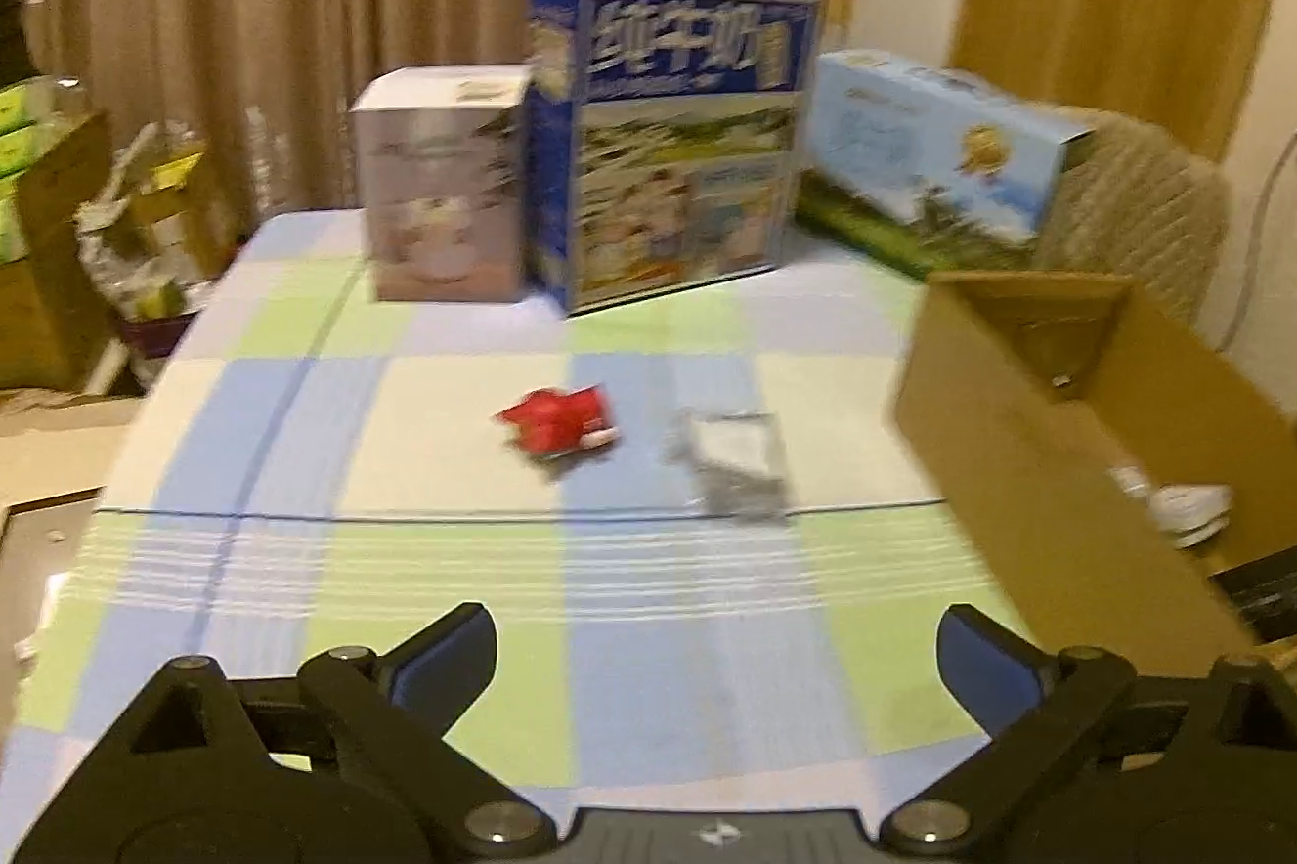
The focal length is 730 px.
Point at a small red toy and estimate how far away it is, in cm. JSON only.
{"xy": [558, 420], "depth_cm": 44.6}
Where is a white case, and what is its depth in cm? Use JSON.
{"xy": [1190, 503], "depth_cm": 42.9}
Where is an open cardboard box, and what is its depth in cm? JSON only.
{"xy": [1022, 443], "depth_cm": 39.2}
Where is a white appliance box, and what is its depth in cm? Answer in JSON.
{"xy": [446, 184], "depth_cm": 51.8}
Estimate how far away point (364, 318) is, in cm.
56.1
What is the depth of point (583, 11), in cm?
43.4
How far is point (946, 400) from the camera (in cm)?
46.6
